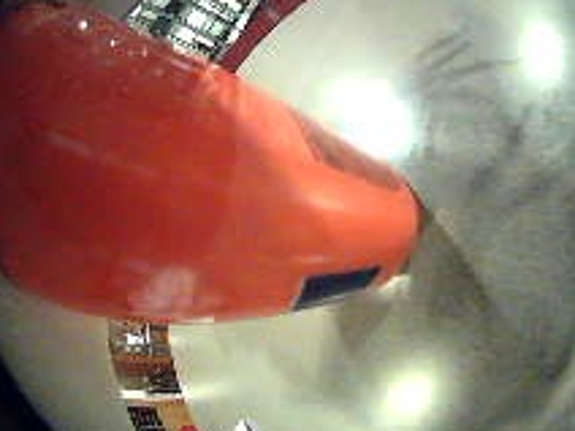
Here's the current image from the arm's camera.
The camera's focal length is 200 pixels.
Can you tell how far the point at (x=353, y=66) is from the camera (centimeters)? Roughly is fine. 11 cm
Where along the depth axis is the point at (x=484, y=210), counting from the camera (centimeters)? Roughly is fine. 5 cm
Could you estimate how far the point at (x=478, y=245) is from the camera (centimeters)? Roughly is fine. 5 cm
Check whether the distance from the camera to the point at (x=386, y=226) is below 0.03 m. no
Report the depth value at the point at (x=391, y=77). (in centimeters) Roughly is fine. 9 cm
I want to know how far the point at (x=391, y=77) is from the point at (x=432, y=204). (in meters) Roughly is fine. 0.08 m
